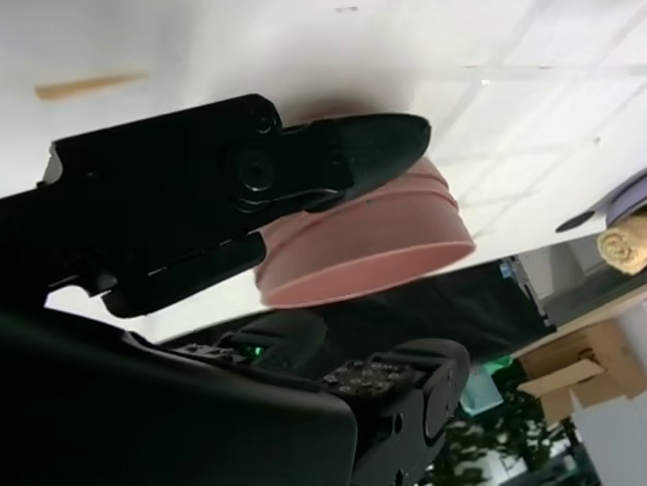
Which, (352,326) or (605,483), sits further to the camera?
(605,483)

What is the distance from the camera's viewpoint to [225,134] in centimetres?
9.2

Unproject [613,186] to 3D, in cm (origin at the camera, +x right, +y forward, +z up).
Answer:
(34.0, 59.9, 6.7)

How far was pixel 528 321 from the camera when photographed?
1.091 metres

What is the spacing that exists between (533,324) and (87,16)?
107.5cm

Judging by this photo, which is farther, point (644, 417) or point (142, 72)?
point (644, 417)

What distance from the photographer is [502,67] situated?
319 mm

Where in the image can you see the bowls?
[367,238]

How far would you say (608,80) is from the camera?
37.8 cm

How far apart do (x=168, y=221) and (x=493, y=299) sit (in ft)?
3.464

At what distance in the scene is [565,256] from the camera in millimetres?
1855

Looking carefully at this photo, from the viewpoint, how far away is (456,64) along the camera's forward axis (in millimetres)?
301

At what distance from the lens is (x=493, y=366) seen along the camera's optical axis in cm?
106.7

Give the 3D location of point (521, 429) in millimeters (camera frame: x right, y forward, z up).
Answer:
(1359, 3496, -1283)

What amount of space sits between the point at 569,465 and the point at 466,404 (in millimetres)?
3417

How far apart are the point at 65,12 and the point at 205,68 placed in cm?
5.8

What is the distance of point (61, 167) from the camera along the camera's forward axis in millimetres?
77

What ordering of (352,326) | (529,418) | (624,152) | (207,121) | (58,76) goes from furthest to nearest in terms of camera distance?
(529,418) > (352,326) > (624,152) > (58,76) > (207,121)
